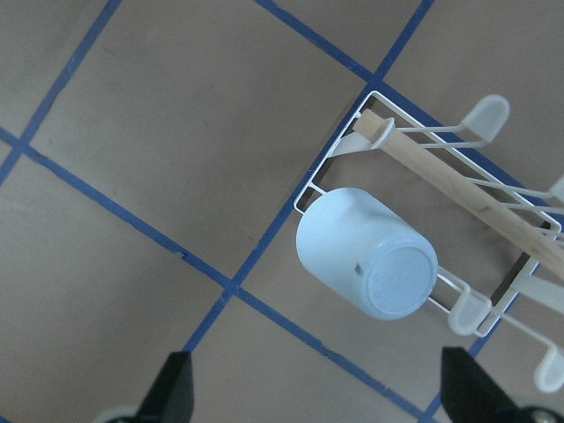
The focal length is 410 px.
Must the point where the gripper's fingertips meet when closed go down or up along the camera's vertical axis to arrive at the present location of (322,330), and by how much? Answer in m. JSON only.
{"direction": "down", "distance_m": 0.060}

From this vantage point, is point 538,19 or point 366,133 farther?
point 538,19

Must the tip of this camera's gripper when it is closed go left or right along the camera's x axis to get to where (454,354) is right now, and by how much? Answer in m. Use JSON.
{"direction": "right", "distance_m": 0.045}

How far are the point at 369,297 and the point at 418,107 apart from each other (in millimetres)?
223

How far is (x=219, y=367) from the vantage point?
1.324 ft

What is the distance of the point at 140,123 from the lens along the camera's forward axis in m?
0.38

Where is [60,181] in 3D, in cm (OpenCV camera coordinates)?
(-21.0, -2.9, 38.4)

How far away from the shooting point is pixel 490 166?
396mm

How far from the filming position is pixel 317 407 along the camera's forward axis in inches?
16.15

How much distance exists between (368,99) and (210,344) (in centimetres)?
28.1

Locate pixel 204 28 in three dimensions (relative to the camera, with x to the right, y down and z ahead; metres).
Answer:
(-0.074, -0.169, 0.379)

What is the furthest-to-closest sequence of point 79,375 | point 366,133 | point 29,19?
point 79,375, point 29,19, point 366,133

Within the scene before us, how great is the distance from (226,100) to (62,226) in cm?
19.6

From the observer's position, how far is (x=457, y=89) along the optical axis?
0.39 m

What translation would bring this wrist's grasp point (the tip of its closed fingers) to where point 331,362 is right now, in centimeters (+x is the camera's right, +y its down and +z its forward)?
(3.6, 9.3, 24.8)

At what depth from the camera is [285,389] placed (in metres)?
0.41

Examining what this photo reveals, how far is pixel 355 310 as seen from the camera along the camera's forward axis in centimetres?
40.5

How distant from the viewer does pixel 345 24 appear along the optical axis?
1.257ft

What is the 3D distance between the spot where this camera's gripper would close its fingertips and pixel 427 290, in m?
0.12

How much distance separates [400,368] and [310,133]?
9.85 inches

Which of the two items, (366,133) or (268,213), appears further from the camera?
(268,213)

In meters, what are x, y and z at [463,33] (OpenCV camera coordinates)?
(0.170, -0.169, 0.387)

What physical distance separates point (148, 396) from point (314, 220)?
0.636ft

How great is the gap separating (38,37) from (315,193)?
29.3cm

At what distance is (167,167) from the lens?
387mm

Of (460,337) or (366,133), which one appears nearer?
(366,133)

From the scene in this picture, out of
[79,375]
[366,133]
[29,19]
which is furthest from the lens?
[79,375]
